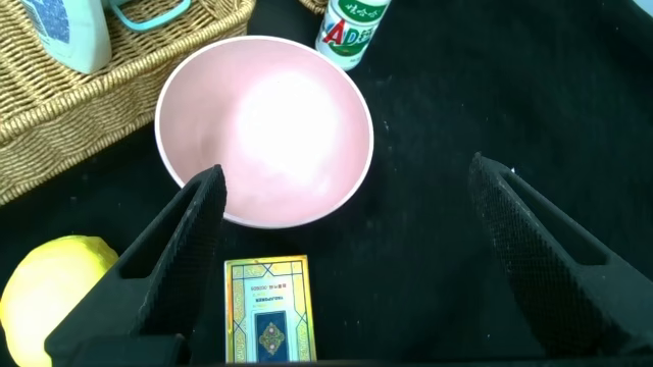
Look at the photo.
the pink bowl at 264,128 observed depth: 29 cm
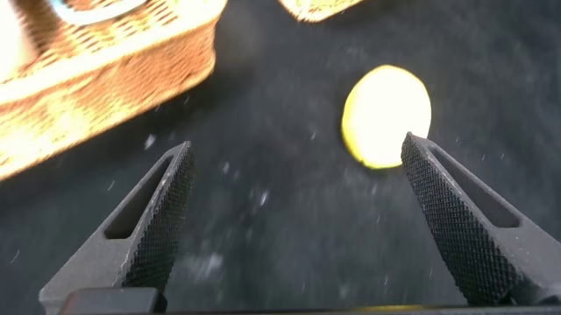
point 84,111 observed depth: 17 cm
